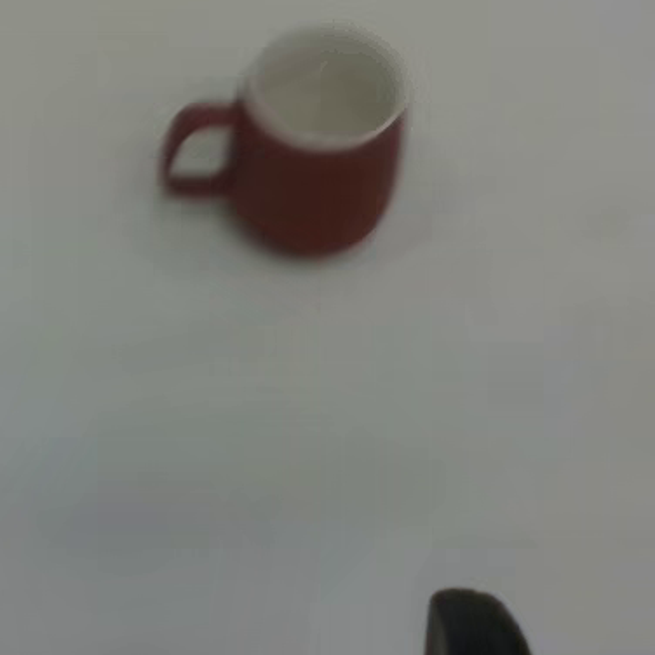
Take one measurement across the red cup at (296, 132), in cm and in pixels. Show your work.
True size: about 11.2 cm
Edges: (244, 229), (353, 30)
Apparent size = sqrt((353 - 244)^2 + (229 - 30)^2) = 227 px
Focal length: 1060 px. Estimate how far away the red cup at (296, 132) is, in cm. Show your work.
Depth = focal length * true size / apparent size = 1060 * 11.2 / 227 = 52.3 cm
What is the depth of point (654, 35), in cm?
66.1
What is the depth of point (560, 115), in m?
0.63
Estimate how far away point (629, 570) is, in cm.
50.0
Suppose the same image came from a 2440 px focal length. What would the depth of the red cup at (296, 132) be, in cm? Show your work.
Depth = focal length * true size / apparent size = 2440 * 11.2 / 227 = 120.4 cm
